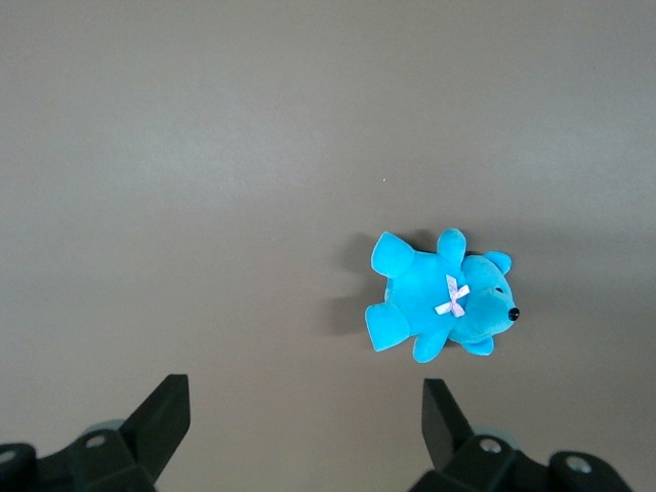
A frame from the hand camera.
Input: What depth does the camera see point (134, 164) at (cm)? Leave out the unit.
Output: 53.7
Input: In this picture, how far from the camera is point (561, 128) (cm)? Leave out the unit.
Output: 50.4
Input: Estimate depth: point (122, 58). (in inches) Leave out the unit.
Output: 20.3
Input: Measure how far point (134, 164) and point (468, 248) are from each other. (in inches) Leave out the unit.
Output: 18.7
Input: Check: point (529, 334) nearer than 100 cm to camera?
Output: yes
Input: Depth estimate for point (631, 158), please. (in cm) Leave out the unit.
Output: 50.6
